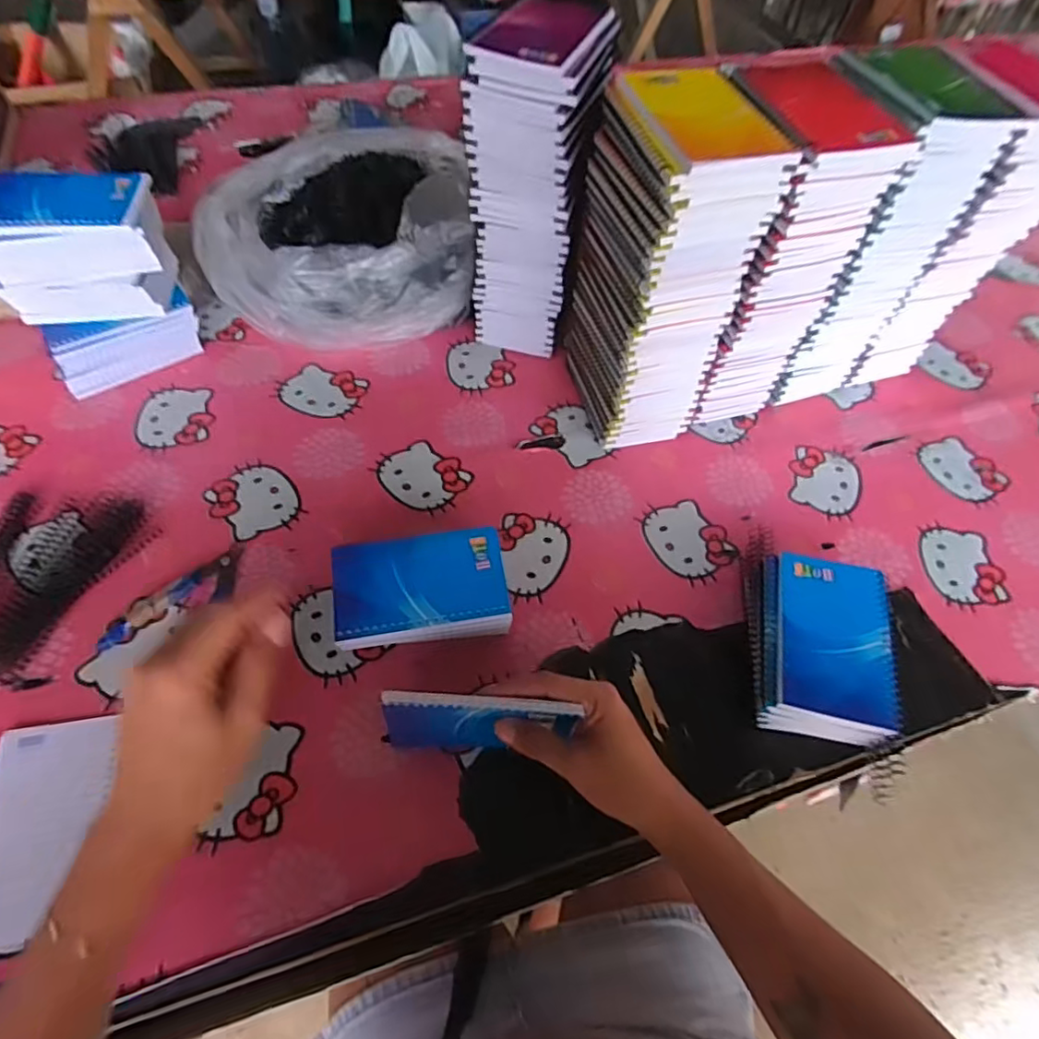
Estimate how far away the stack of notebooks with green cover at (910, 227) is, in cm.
57.2
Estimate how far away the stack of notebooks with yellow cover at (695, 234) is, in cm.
53.3
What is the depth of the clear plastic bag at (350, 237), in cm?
70.1
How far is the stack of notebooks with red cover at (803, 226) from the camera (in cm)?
54.5
